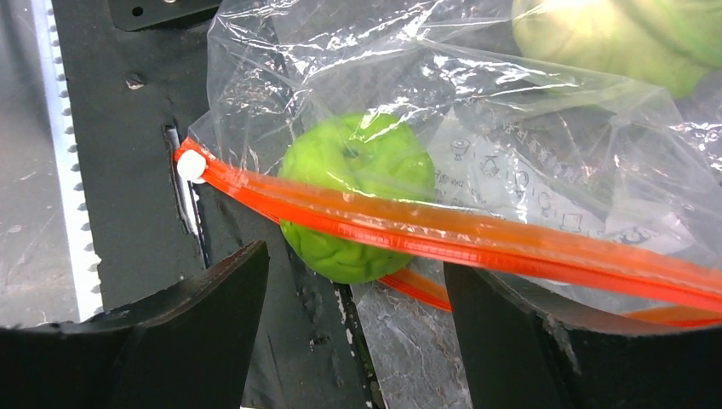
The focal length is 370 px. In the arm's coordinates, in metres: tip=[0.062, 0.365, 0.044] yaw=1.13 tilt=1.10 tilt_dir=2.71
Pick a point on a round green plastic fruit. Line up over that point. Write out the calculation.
Round green plastic fruit: pixel (359, 155)
Going straight down, the gripper lands at: (355, 247)
Error right in the image ~ 0.003 m
Error up in the image ~ 0.032 m
Image right, in the arm's axes = (cos(yaw), sin(yaw)) = (cos(1.13), sin(1.13)) = (0.427, 0.904)
Image up, in the arm's axes = (-sin(yaw), cos(yaw)) = (-0.904, 0.427)
Move = error right * image right + error up * image up = 0.003 * (0.427, 0.904) + 0.032 * (-0.904, 0.427) = (-0.028, 0.016) m
New position = tip + move = (0.062, 0.365) + (-0.028, 0.016) = (0.034, 0.381) m
Length of the move = sqrt((-0.028)**2 + 0.016**2) = 0.032 m
Lined up before the move (within 0.02 m)? 0.032 >= 0.02, so no
